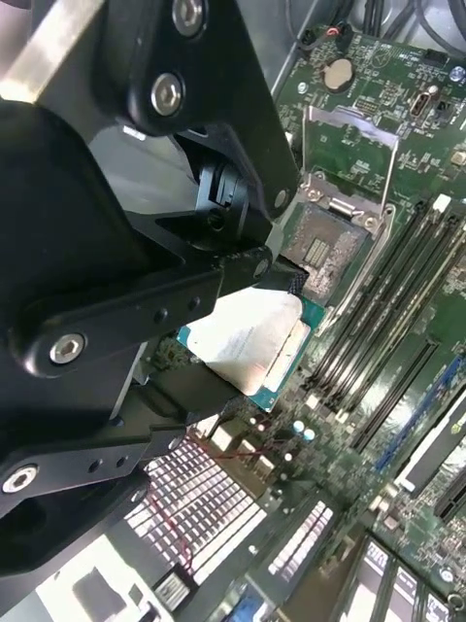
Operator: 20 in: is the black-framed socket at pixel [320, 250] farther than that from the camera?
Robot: nope
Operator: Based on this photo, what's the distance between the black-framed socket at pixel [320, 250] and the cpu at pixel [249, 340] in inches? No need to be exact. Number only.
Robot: 6
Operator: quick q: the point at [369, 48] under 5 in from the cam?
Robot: nope
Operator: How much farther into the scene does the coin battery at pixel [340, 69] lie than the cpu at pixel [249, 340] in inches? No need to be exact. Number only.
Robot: 5
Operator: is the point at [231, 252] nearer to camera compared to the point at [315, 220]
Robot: yep
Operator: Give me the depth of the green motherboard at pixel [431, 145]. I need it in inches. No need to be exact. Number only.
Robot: 9
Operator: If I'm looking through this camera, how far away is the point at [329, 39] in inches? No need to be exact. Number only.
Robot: 11
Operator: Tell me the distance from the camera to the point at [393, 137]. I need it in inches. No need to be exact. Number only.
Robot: 8
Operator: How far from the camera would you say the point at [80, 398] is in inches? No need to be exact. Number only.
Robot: 3
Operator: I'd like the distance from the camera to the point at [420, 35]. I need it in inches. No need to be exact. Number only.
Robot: 10
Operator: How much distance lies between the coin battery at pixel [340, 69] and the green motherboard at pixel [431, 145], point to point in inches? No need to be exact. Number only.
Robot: 3
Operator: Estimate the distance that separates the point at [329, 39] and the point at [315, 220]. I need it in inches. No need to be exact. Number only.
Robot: 5
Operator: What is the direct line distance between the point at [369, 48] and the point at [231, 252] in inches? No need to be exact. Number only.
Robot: 10
